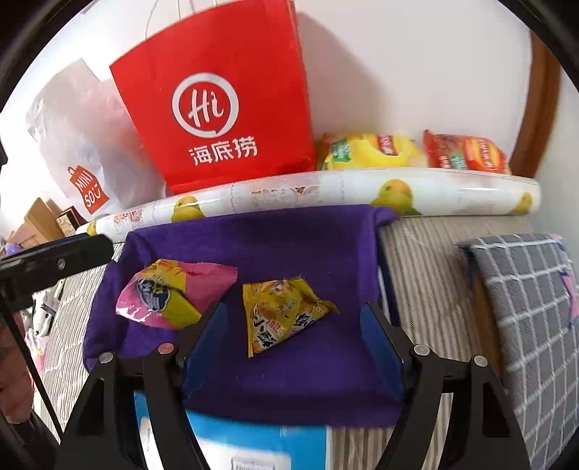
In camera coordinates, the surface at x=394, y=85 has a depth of 25 centimeters.
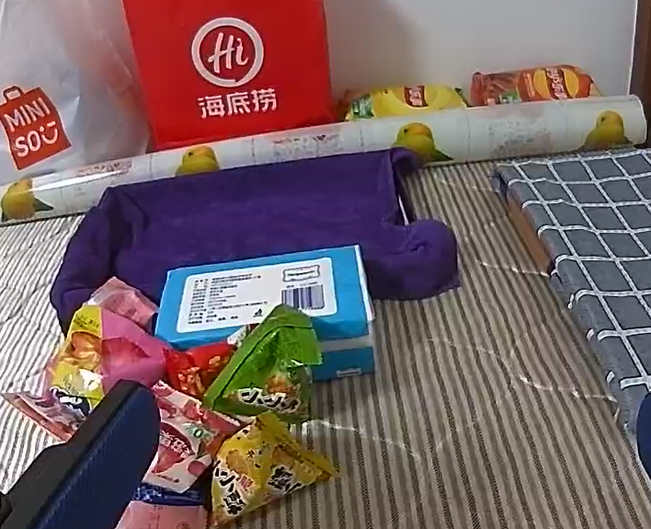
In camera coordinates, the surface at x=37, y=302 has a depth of 53 centimeters.
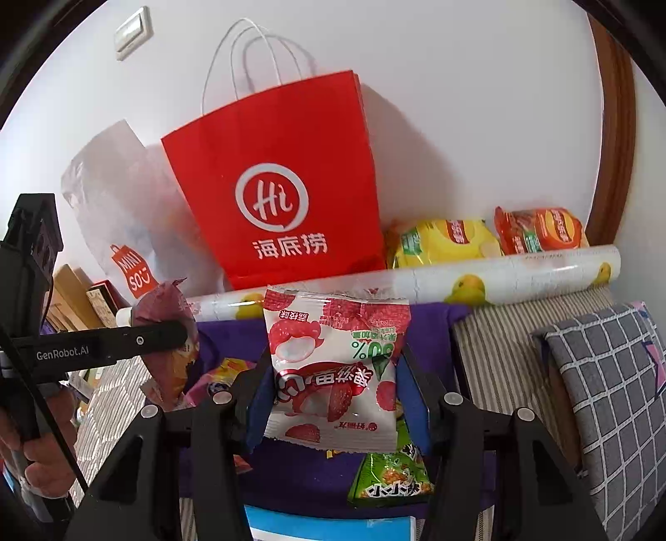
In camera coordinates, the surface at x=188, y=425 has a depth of 6 centimeters.
